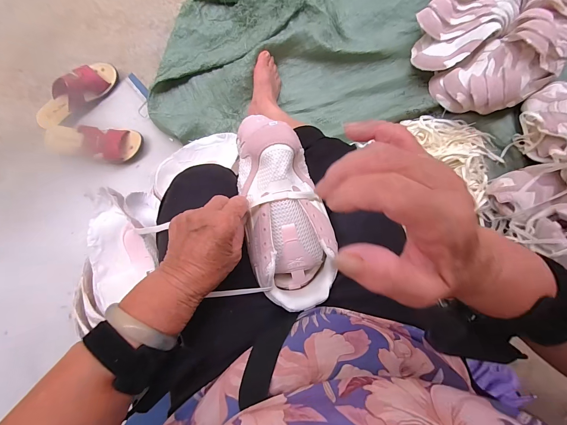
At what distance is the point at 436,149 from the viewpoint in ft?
2.480

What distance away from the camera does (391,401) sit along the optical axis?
0.210 m

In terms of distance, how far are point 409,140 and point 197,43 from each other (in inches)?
30.59

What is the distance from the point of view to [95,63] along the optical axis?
30.33 inches

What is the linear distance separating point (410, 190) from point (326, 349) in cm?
21.4

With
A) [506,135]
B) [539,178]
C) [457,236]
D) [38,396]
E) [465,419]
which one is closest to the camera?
[457,236]

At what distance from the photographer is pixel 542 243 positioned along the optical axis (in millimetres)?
609

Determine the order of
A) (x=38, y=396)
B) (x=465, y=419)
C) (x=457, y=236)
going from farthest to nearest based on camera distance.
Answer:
(x=38, y=396) > (x=465, y=419) > (x=457, y=236)

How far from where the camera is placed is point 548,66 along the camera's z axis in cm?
66.4

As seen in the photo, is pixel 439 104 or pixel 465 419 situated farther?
pixel 439 104

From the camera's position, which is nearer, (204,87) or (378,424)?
(378,424)

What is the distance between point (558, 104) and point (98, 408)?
0.961 metres

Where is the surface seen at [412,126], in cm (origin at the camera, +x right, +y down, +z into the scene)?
(32.5, -21.7, 74.8)

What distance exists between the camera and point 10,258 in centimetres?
75.2

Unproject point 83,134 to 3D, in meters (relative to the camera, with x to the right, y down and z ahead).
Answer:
(-0.489, -0.191, 0.721)

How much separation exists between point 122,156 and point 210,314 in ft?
1.897

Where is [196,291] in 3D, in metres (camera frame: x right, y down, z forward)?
(-0.080, 0.073, 0.274)

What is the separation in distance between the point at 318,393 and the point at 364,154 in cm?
19.1

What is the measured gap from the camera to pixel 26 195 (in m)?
0.762

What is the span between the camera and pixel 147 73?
0.793m

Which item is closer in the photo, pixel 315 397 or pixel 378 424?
pixel 378 424

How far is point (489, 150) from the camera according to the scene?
77.0cm

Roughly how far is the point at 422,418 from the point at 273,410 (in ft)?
0.333
